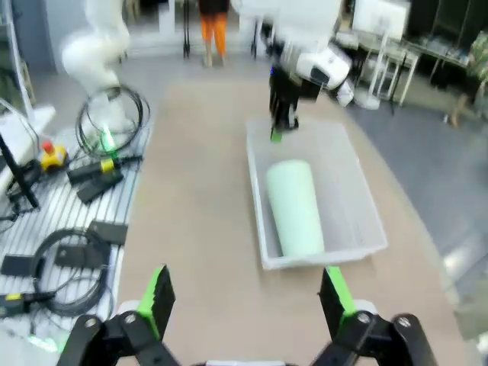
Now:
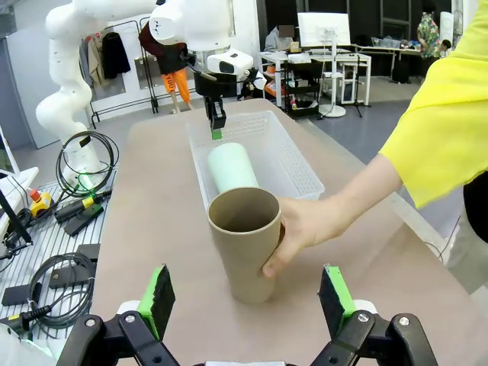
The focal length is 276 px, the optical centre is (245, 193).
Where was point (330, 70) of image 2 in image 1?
[375, 59]
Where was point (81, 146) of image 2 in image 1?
[109, 101]
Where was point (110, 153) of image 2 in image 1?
[140, 112]
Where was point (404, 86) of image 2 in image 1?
[440, 93]
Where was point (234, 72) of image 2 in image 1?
[327, 83]
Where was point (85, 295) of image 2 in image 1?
[95, 284]
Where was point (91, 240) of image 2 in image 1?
[105, 215]
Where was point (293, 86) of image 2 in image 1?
hidden
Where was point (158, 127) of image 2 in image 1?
[198, 94]
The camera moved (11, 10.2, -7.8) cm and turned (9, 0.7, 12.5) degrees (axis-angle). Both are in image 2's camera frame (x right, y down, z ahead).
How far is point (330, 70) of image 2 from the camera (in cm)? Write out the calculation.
Same point in image 1: (375, 59)
Lens distortion: too large to triangulate
Estimated depth ≈ 305.2 cm
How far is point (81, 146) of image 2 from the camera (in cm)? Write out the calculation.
Same point in image 1: (109, 101)
Lens distortion: too large to triangulate
Estimated depth ≈ 85.8 cm
